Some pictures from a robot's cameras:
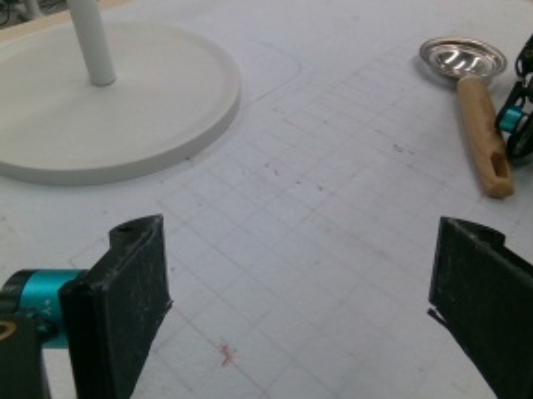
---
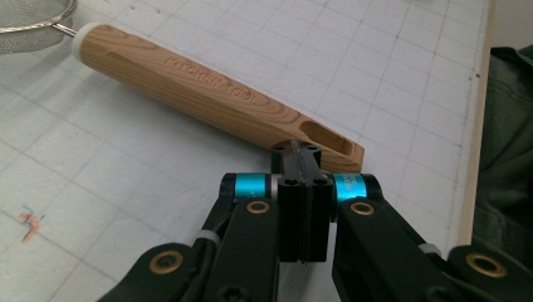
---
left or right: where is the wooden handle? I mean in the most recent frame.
left

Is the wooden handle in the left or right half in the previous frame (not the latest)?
right

